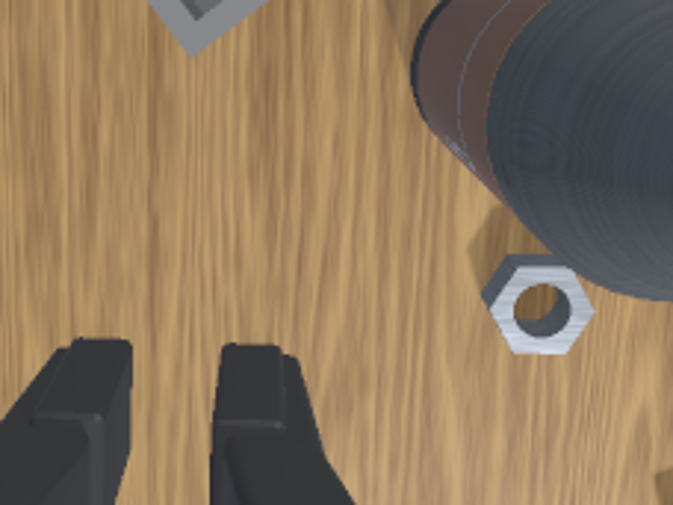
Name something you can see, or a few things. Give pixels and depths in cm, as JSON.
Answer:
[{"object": "nut", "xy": [553, 323], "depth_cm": 27.7}]

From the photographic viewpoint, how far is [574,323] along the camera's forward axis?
10.64 inches

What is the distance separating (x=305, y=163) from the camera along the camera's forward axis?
26.6 centimetres

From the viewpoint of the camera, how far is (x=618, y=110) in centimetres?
12.8

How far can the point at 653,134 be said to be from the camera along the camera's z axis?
0.122 m

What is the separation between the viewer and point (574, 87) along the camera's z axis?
0.136 metres

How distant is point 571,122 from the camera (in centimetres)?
13.5
